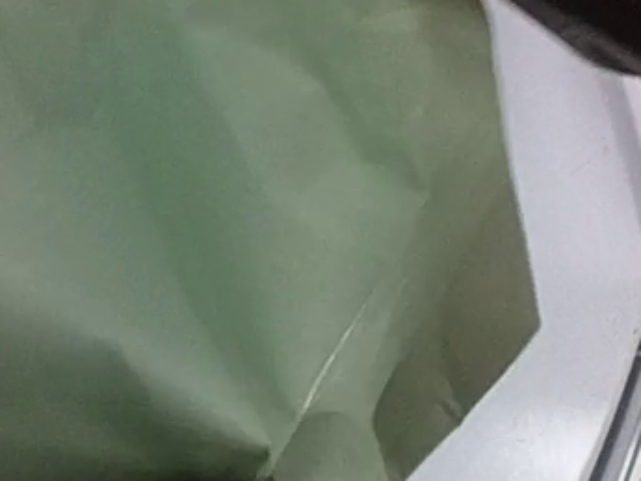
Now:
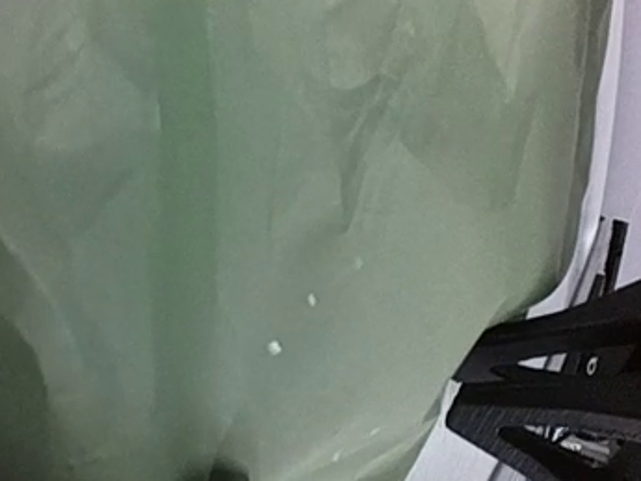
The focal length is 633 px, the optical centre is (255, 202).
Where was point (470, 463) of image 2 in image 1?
[513, 472]
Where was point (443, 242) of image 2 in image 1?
[155, 188]
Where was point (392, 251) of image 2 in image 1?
[32, 201]
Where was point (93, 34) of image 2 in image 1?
out of view
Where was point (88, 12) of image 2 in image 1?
out of view
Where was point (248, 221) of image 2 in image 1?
out of view
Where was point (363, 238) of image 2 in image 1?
out of view
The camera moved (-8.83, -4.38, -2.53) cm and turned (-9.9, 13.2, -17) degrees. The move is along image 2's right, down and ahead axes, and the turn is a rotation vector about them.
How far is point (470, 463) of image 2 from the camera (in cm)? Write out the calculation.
Same point in image 1: (513, 472)
Lens distortion: too large to triangulate
Estimated depth ≈ 28.3 cm
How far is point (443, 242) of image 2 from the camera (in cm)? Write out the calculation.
Same point in image 1: (155, 188)
Lens distortion: small
Corrected for the turn = (155, 188) rotated by (9.9, -13.2, 17) degrees = (21, 19)
Shift in x = 21 - 443 = -422 px
Pixels from centre = 21 - 255 = -234 px
Depth = (focal length · move right - pixels from centre · move ahead) / shift = (633 · (-8.83) - (-234) · (-2.53)) / (-422) = (-5589.39 - 592.02) / (-422) = -6181.41 / (-422) = 14.6 cm
